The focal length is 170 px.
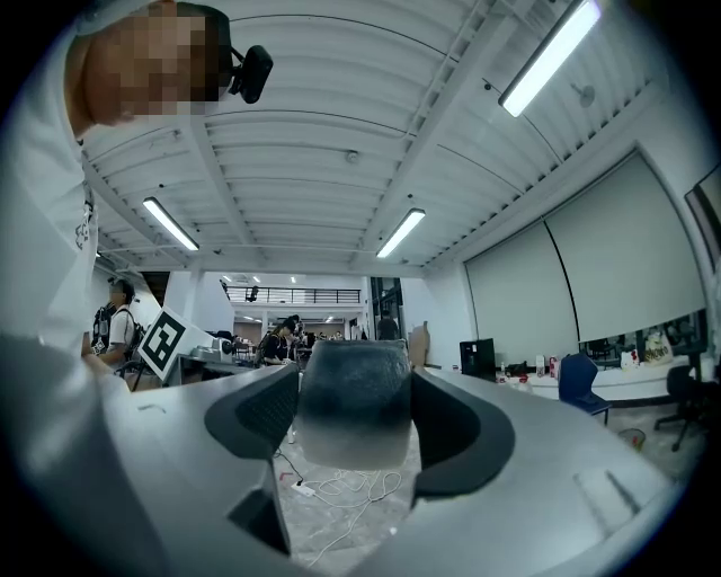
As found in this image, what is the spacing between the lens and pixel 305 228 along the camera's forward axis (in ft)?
8.521

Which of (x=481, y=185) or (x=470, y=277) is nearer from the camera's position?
(x=481, y=185)

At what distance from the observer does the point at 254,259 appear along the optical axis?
327.0 cm

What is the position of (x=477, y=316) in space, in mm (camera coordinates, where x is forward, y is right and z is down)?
(2992, 2455, 663)

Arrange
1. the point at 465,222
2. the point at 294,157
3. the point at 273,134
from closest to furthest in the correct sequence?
the point at 273,134
the point at 294,157
the point at 465,222

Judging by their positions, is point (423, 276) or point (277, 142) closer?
point (277, 142)

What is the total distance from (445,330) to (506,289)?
1669mm

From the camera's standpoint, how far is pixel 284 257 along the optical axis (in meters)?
3.512

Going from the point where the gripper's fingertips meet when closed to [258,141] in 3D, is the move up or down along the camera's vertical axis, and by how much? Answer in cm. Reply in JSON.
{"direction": "up", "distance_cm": 136.6}

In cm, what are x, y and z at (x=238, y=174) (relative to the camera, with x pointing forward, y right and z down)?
(145.6, -129.8, -120.6)

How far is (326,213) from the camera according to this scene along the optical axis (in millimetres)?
2306

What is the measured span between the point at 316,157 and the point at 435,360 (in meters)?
4.627

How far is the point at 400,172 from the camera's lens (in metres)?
1.588

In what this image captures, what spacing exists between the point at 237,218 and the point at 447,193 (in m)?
2.870

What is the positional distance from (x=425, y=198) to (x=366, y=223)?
0.950 meters

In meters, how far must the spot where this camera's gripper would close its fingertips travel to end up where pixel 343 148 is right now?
1.848

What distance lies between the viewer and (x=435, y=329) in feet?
12.972

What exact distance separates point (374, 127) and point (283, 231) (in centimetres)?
204.7

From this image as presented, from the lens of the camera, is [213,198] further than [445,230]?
No

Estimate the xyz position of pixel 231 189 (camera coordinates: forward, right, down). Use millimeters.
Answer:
(1638, -1516, -1141)

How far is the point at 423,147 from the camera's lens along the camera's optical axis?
3.875 feet

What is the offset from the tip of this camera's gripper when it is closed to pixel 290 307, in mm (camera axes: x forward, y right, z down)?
(5238, -2163, 724)

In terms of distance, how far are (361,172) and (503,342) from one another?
346.2 cm

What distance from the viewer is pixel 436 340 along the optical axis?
3.874 metres

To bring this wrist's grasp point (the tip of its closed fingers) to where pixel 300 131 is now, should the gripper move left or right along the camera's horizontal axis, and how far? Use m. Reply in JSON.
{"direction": "left", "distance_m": 0.483}

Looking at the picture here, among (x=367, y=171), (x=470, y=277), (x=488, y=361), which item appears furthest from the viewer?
(x=470, y=277)

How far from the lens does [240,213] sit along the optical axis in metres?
2.055
